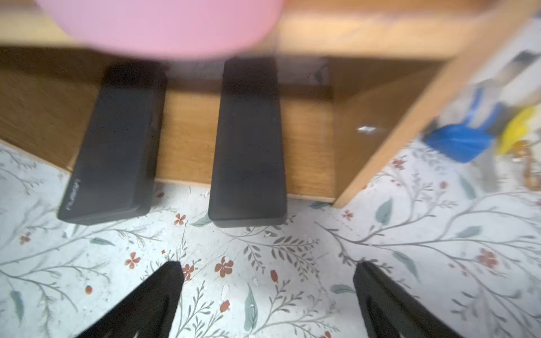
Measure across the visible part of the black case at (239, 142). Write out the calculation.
Real span ≈ 6.6 cm
Opposite edges: (216, 143), (281, 141)
Apparent span = √((281 - 216)² + (143 - 141)²) = 65 px
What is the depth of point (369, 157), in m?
0.119
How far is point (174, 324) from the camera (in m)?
0.167
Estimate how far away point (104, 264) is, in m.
0.193
